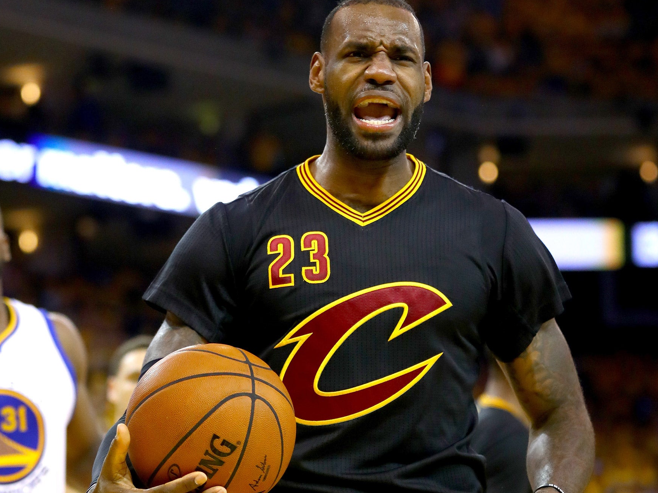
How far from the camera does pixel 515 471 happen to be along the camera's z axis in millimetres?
7654

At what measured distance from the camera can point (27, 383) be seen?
813cm

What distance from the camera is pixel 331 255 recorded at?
4.74 m

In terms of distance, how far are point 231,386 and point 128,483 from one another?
300 mm

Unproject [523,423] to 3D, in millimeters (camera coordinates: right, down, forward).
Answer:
(853, 776, 8580)

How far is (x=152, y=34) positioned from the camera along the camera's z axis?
930 inches

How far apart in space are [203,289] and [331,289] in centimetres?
31

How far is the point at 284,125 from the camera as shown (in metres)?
29.7

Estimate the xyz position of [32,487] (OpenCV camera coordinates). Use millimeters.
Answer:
(-1192, 972, 7906)

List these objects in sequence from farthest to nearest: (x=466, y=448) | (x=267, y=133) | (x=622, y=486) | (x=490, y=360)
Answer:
(x=267, y=133)
(x=622, y=486)
(x=490, y=360)
(x=466, y=448)

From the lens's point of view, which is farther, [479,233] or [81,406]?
[81,406]

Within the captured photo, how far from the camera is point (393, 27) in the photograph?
196 inches

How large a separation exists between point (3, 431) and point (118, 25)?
1560cm

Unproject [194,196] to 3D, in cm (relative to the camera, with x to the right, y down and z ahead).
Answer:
(-169, -63, 2457)

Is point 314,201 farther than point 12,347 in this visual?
No

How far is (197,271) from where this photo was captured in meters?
4.70

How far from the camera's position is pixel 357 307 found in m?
4.62

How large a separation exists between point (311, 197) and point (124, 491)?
1.34 metres

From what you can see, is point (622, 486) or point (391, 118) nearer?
point (391, 118)

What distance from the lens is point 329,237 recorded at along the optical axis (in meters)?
4.80

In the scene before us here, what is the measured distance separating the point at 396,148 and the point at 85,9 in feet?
58.6

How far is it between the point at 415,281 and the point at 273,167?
23.0 meters

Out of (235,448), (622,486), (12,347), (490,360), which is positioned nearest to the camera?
(235,448)
